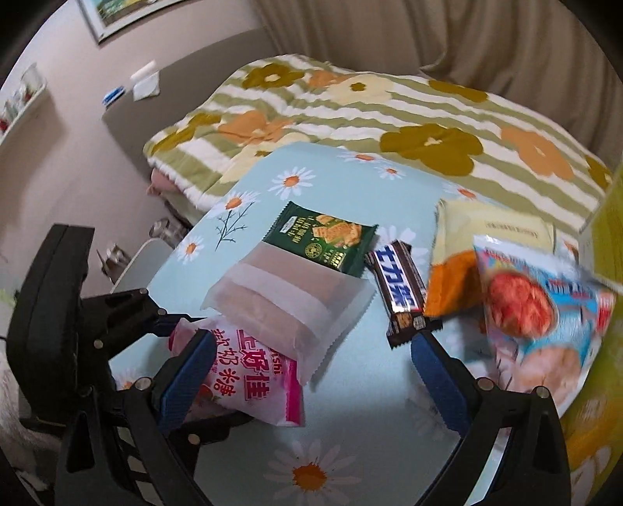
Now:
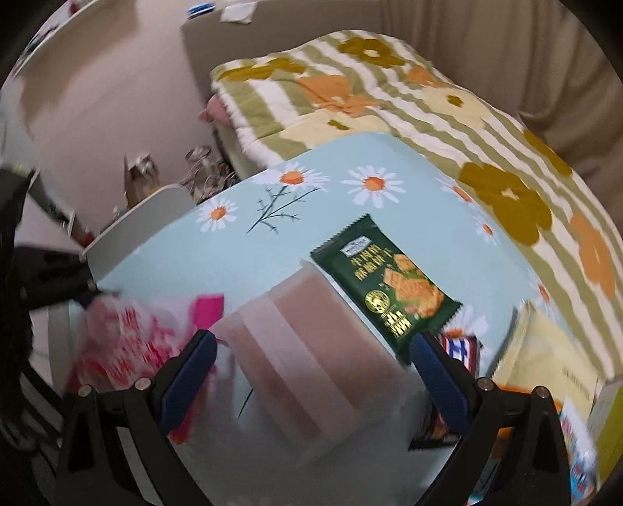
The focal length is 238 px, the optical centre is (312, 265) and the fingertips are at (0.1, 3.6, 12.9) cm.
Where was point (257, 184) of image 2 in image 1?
[210, 218]
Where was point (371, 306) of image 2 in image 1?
[310, 255]
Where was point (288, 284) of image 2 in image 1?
[252, 253]
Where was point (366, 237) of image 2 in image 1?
[294, 216]
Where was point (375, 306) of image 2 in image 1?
[312, 253]
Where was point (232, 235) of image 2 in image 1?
[205, 257]
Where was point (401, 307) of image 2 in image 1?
[331, 246]
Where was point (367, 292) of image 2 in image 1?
[305, 247]
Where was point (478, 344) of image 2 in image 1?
[403, 245]
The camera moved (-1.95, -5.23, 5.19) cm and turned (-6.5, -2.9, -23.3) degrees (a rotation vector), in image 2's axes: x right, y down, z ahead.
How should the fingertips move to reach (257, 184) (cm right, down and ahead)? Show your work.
Same point in image 1: (210, 218)
Lens distortion: too large to triangulate
Estimated depth ≈ 20.7 cm
Right of the camera ≈ -5.1 cm
Down from the camera ≈ -7.5 cm
From the fingertips = (right, down, depth) - fingertips = (-5.1, -7.5, 20.7) - (0.1, 3.6, 12.9) = (-5.2, -11.1, 7.8) cm
Would the fingertips close on that exact spot? no
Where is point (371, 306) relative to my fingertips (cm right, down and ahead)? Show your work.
Same point in image 1: (310, 255)
Lens distortion: small
With the camera's turn undone = (310, 255) rotated by (6.5, 2.9, 23.3) degrees = (331, 231)
Shift in y = 231 - 306 = -75 px
Pixels from centre = 231 - 265 = -34 px
Depth = (focal length · move down - pixels from centre · move ahead) / shift = (238 · (-5.23) - (-34) · 5.19) / (-75) = (-1244.74 - (-176.46)) / (-75) = -1068.28 / (-75) = 14.2 cm
Right of the camera = (x - centre x) · depth / focal length = (371 - 312) · 14.2 / 238 = 3.5 cm
Down from the camera = (y - centre y) · depth / focal length = (306 - 265) · 14.2 / 238 = 2.4 cm
From the fingertips = (right, down, depth) - fingertips = (3.5, 2.4, 14.2) - (0.1, 3.6, 12.9) = (3.4, -1.2, 1.3) cm
Would the fingertips close on that exact spot? maybe
